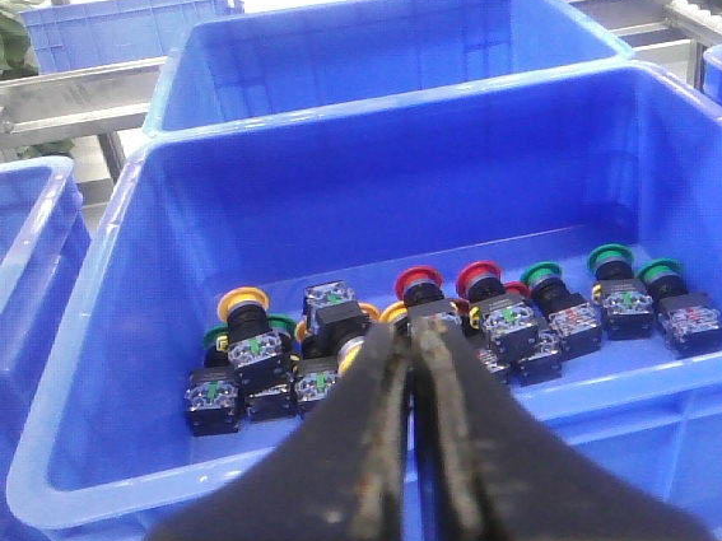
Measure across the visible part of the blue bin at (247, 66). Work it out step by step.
Real span: about 42.9 cm
Opposite edges: (159, 81), (580, 13)
Span in pixels = sqrt((580 - 159)^2 + (81 - 13)^2) = 426 px
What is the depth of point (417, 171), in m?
0.540
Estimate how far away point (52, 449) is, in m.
0.262
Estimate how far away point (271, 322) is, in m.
0.493
